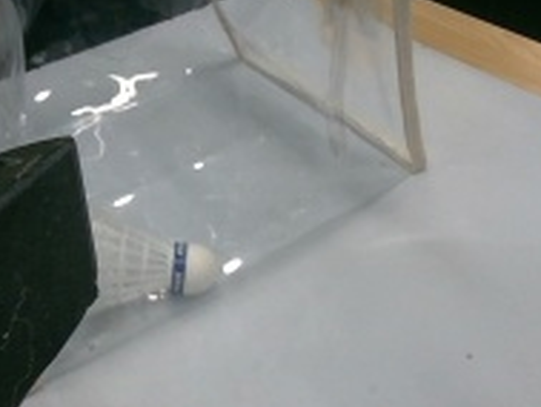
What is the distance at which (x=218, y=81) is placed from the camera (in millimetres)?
487

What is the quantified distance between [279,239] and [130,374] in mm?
104

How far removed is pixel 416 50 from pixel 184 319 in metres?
0.296

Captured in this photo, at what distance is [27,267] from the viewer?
77 millimetres

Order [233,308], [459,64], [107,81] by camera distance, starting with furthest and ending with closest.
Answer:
[107,81], [459,64], [233,308]

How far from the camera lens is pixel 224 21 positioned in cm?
51.9

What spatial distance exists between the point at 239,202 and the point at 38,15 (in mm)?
200

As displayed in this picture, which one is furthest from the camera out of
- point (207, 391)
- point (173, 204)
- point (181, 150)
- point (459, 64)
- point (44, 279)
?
point (459, 64)

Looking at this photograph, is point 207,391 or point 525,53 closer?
point 207,391

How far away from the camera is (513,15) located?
4.668ft

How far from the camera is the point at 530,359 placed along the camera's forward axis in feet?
0.902

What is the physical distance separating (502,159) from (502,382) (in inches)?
6.29

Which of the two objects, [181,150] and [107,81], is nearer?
[181,150]

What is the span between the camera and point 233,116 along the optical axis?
451mm

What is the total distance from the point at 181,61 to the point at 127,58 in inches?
1.88

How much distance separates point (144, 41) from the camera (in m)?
0.557

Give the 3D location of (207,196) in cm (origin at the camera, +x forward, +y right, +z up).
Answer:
(38.9, -3.7, 0.5)

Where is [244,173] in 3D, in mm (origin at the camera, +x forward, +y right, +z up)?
(400, -15, 19)

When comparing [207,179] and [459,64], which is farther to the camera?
[459,64]

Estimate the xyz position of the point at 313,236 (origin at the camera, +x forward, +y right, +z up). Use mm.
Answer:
(351, 25, -18)

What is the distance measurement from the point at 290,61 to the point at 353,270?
20.2 cm

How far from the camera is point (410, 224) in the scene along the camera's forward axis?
1.141ft

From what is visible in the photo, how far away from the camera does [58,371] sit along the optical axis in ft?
1.010
